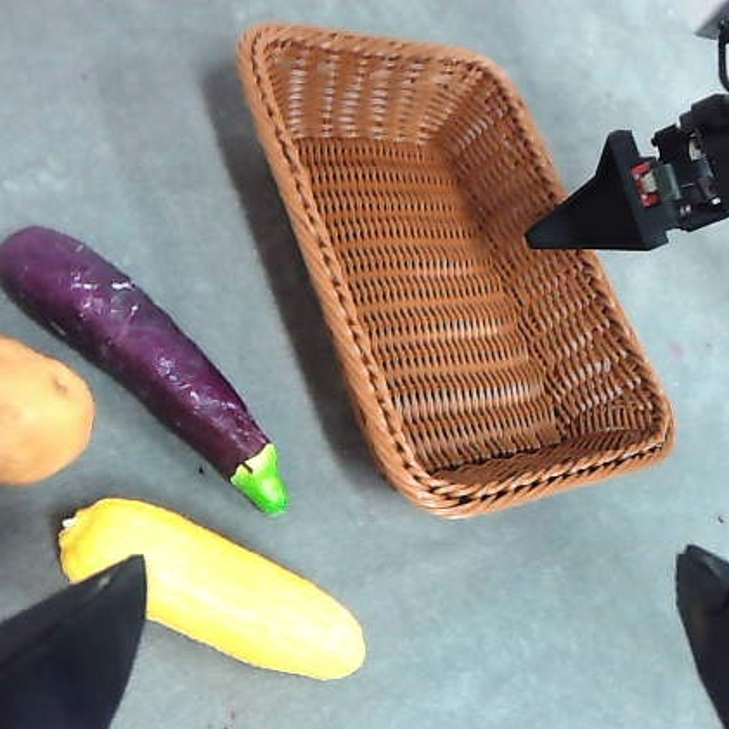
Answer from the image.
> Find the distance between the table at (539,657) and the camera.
41.4 centimetres
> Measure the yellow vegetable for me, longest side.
13.6 centimetres
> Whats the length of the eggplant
15.5 centimetres
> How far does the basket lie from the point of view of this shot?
51.2 centimetres
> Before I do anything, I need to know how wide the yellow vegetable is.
4.1 centimetres
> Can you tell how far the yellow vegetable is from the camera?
30.9 centimetres
